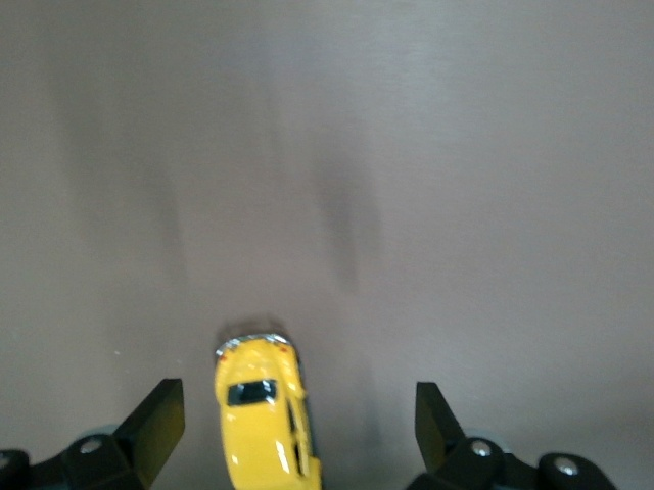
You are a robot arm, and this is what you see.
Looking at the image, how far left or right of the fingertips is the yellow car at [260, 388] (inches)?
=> 1 inch left
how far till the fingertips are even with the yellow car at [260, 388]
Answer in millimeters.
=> Around 36 millimeters
